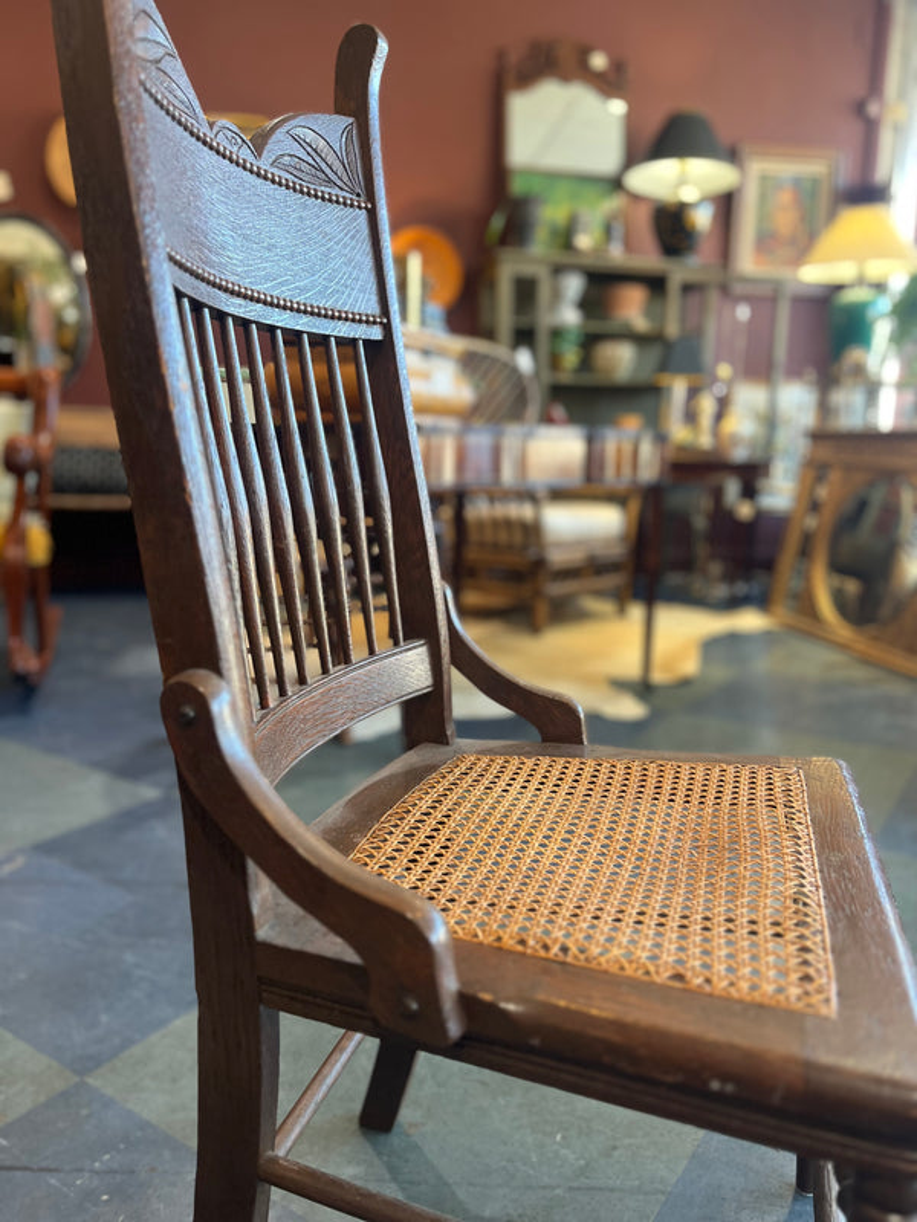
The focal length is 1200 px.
In the real scene, the spot at pixel column 816, row 1022 and the table lamp located at column 683, row 181 are separated by 13.2 feet, point to point.
Between the table lamp located at column 683, row 181 and the area rug, the object deeper in the scene is the table lamp.
The depth of the spot at pixel column 816, row 1022 is 5.2 feet.
From the look of it, the spot at pixel column 615, row 469 is 11.7 feet from the camera.
Relative to the camera, the spot at pixel column 769, row 196 sits at a depth of 19.3 feet.
The distance from the area rug located at column 592, row 654 to the spot at pixel column 615, row 469 is 2.8 feet.
The depth of the spot at pixel column 586, row 159 is 18.3 feet.
